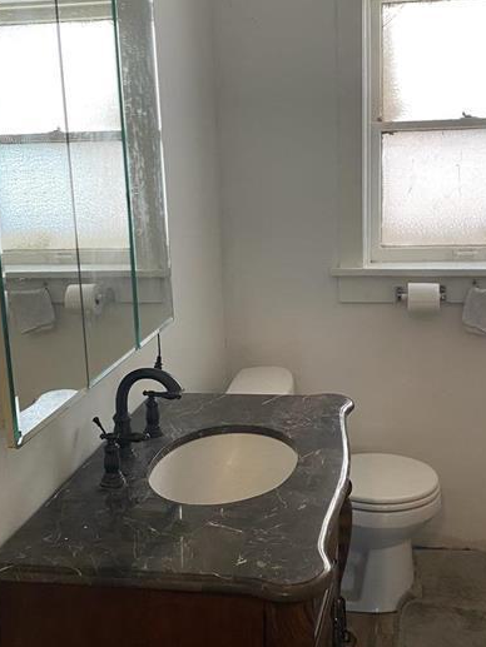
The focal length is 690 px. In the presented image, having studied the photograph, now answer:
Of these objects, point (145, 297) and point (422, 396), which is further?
point (422, 396)

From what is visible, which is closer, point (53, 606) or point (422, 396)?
point (53, 606)

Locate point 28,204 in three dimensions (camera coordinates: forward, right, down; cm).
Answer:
(116, -35, -20)

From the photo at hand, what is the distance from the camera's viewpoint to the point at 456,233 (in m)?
2.57

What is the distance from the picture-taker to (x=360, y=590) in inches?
94.2

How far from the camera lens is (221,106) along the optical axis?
101 inches

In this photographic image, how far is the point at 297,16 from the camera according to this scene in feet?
7.98

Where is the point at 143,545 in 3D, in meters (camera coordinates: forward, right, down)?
(1.20, -0.17, 0.37)

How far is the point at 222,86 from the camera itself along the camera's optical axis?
8.34 ft

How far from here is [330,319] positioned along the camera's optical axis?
265 cm

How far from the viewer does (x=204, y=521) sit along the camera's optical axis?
1.28 metres

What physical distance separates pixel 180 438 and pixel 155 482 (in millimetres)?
154

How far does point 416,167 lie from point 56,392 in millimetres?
1790

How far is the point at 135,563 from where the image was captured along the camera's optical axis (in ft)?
3.77

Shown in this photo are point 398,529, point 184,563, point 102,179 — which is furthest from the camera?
point 398,529

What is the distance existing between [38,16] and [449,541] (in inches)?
94.3

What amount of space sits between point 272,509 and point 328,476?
0.57 feet

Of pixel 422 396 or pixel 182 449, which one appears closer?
pixel 182 449

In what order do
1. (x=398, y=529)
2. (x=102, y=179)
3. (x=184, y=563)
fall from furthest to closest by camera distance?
1. (x=398, y=529)
2. (x=102, y=179)
3. (x=184, y=563)

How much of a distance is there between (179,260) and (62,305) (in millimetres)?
907

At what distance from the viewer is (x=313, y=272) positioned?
2.62m

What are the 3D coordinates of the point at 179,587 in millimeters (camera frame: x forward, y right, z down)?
(1110, -97, 407)

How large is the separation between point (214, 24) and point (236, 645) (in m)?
2.11
